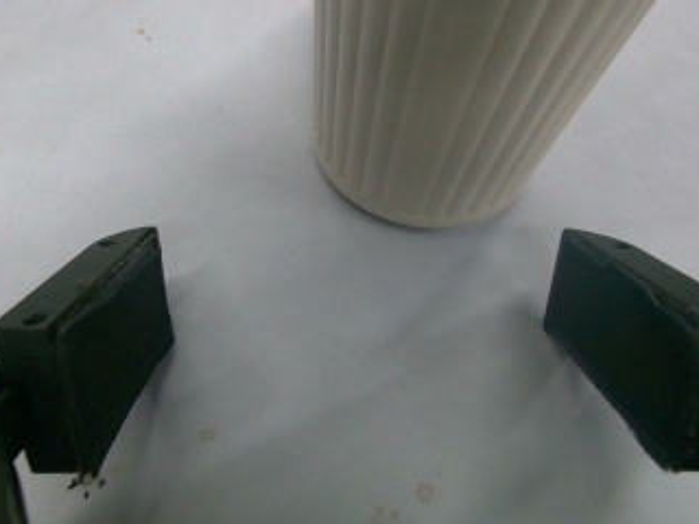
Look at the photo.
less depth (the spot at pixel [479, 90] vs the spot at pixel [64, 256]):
The spot at pixel [479, 90].
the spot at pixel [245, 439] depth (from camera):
0.09m.
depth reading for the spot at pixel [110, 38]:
0.13m.
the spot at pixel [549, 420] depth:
0.10m.
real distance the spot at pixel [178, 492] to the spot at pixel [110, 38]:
0.12m.
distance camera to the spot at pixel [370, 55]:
0.08m.
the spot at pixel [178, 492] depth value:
0.09m.
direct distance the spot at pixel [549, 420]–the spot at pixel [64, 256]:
0.11m.
